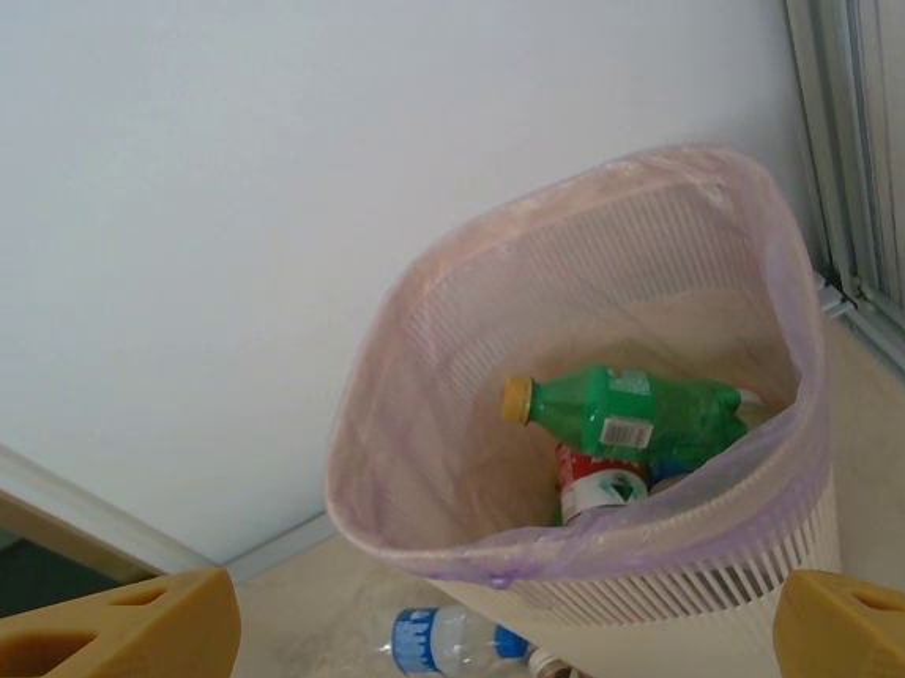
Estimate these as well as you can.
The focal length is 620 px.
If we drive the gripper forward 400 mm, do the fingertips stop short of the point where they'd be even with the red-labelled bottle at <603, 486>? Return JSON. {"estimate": false}
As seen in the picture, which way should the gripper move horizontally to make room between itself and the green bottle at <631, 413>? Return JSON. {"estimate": "left"}
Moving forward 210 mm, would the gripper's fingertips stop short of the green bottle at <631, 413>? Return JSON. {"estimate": true}
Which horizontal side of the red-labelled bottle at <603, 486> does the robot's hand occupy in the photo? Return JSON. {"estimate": "left"}
